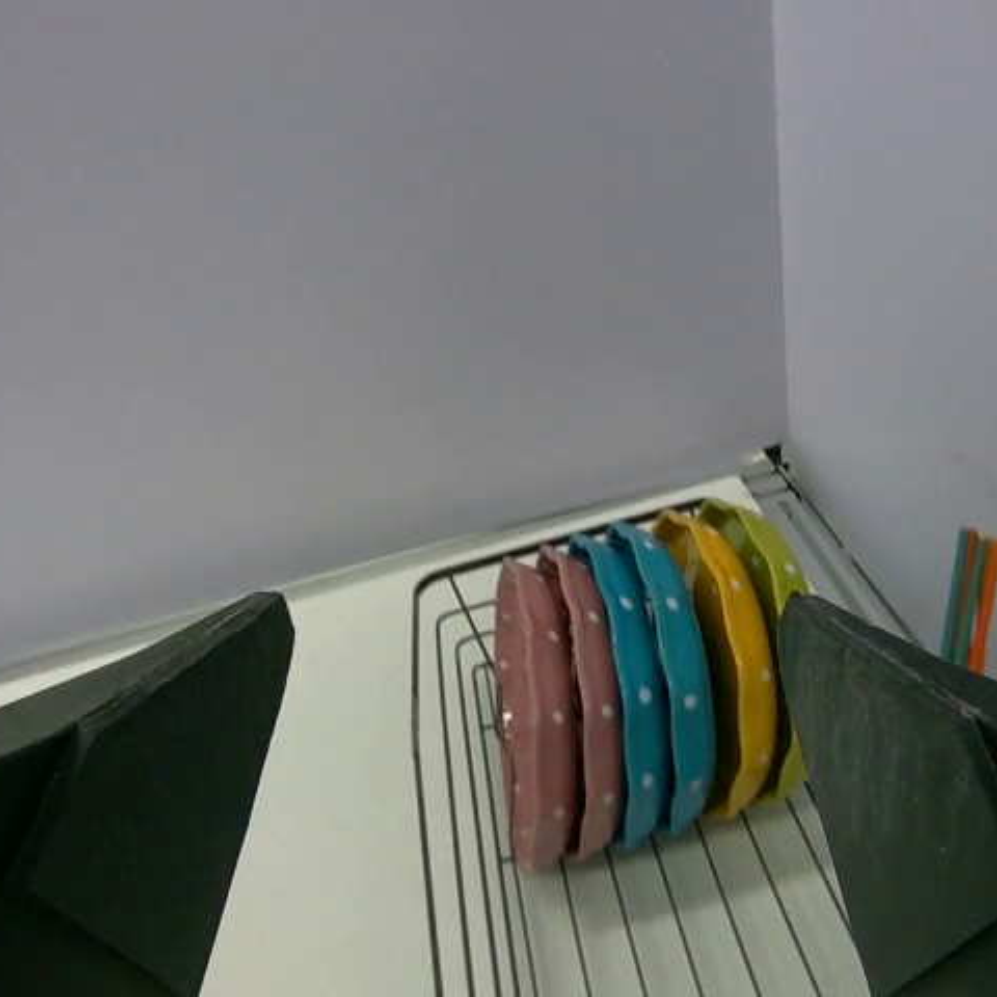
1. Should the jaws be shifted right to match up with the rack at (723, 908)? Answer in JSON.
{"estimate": true}
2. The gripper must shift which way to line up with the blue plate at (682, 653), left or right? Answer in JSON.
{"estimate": "right"}
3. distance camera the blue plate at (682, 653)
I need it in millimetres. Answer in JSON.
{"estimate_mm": 411}
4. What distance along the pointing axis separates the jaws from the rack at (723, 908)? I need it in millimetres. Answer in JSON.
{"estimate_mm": 52}
